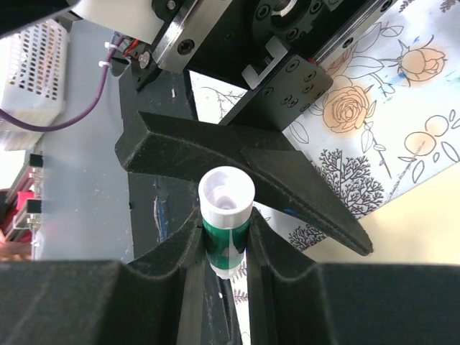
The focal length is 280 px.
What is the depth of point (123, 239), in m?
0.32
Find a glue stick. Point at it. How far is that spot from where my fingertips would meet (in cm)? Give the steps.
Where the fingertips would meet: pixel (227, 212), depth ≈ 14.9 cm
Glue stick: pixel (226, 188), depth ≈ 10.3 cm
Ahead = object depth − fingertip depth = 10.3 − 14.9 = -4.6 cm
Right of the fingertips ≈ 0.0 cm
Down from the fingertips ≈ -1.4 cm
Distance = √(ahead² + right² + down²) = √((-4.6)² + 0.0² + (-1.4)²) = 4.8 cm
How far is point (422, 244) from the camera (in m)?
0.12
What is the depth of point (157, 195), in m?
0.28
